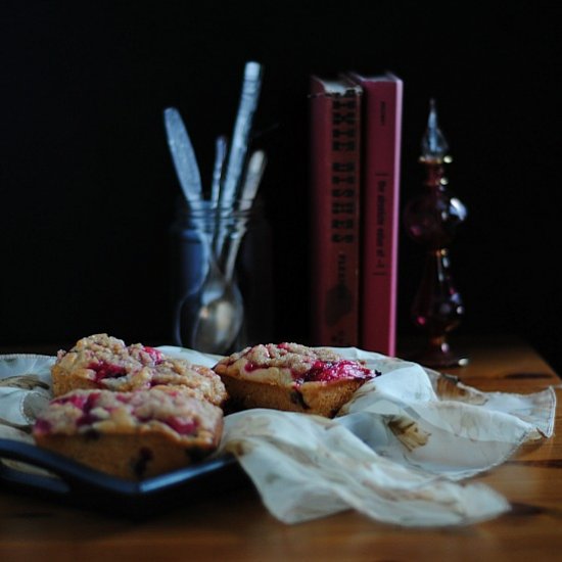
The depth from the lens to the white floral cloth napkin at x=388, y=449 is 94 centimetres.
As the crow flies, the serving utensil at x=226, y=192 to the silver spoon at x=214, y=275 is 6 centimetres.
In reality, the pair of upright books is 6 centimetres wide.
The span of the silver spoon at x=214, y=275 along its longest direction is 19 centimetres.
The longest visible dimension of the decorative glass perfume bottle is 21 centimetres.
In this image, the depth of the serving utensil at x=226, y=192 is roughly 117 centimetres.
